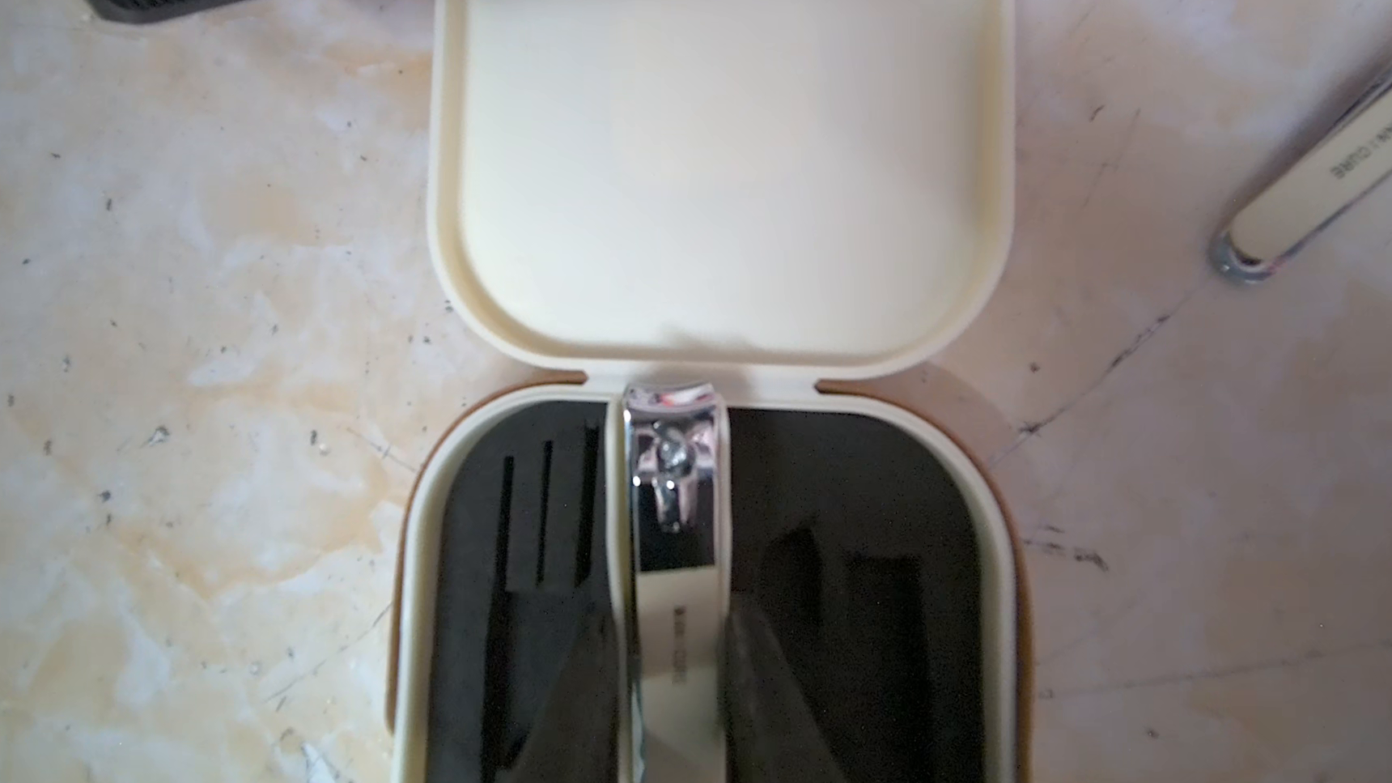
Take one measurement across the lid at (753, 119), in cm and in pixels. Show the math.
Real span: about 11.9 cm
Endpoints: (431, 119), (1012, 119)
Apparent span = 1012 - 431 = 581 px
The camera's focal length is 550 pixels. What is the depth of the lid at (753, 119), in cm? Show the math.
Distance = focal length * real span / apparent span = 550 * 11.9 / 581 = 11.3 cm
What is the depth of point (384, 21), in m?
0.128
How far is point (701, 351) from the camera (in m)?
0.109
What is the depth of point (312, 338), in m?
0.123
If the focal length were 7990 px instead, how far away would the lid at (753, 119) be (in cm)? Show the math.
Distance = focal length * real span / apparent span = 7990 * 11.9 / 581 = 163.7 cm
